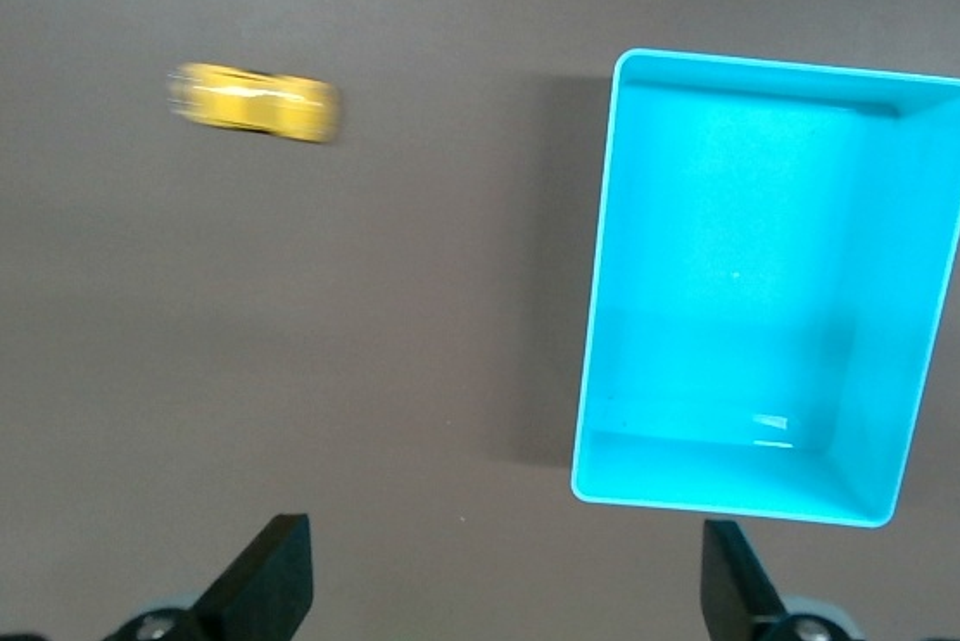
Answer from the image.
[INFO] the yellow beetle car width estimate: 4.4 cm
